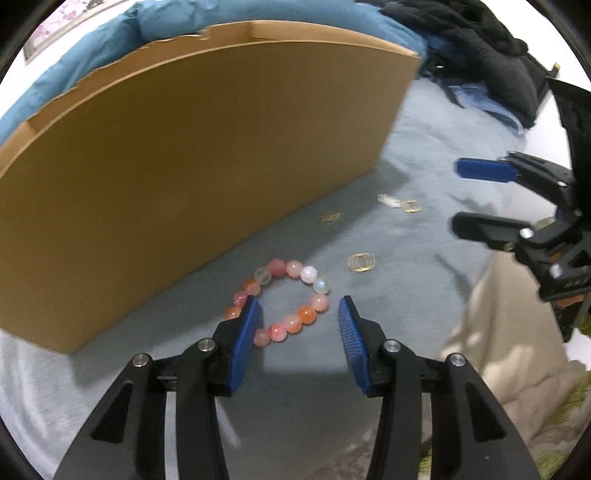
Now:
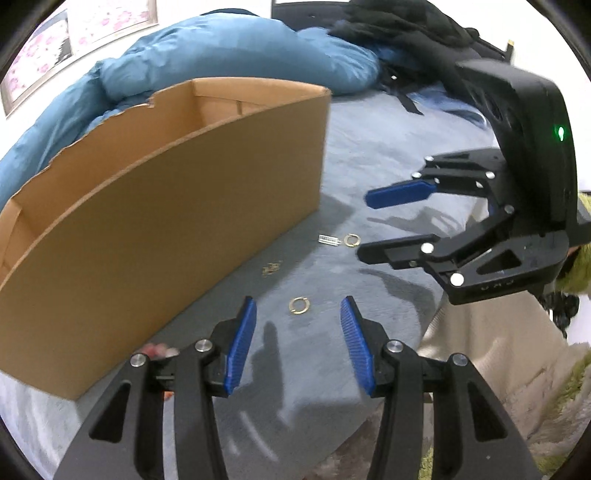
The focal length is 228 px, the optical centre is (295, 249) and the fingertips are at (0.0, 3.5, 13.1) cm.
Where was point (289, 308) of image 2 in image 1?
[348, 264]
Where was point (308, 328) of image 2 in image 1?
[369, 287]
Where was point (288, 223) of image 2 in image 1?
[345, 178]
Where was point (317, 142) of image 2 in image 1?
[394, 100]
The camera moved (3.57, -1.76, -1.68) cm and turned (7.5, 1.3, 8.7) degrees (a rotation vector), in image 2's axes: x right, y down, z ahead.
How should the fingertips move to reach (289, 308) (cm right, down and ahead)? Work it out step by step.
Same point in image 1: (348, 264)
Lens distortion: small
Without the rotation = (348, 264) rotated by (-7.5, -1.3, -8.7) degrees = (347, 286)
Shift in x = 347 - 289 = 58 px
Pixels from centre = 347 - 295 = 52 px
Depth = (focal length * move right - pixels from centre * move ahead) / shift = (228 * 3.57 - 52 * (-1.68)) / 58 = (813.96 - (-87.36)) / 58 = 901.32 / 58 = 15.5 cm
Right of the camera = (x - centre x) * depth / focal length = (289 - 295) * 15.5 / 228 = -0.4 cm
Down from the camera = (y - centre y) * depth / focal length = (308 - 249) * 15.5 / 228 = 4.0 cm
Offset = (right, down, depth) - fingertips = (-0.4, 4.0, 15.5) - (0.0, 3.5, 13.1) = (-0.4, 0.5, 2.4) cm
Between the fingers? no
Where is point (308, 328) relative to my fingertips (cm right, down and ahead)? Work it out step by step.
Same point in image 1: (369, 287)
Lens distortion: small
Without the rotation = (369, 287) rotated by (-7.5, -1.3, -8.7) degrees = (373, 306)
Shift in x = 373 - 308 = 65 px
Pixels from centre = 373 - 295 = 78 px
Depth = (focal length * move right - pixels from centre * move ahead) / shift = (228 * 3.57 - 78 * (-1.68)) / 65 = (813.96 - (-131.04)) / 65 = 945 / 65 = 14.5 cm
Right of the camera ~ 0.9 cm
Down from the camera ~ 5.2 cm
Offset = (right, down, depth) - fingertips = (0.9, 5.2, 14.5) - (0.0, 3.5, 13.1) = (0.9, 1.7, 1.4) cm
Between the fingers? no
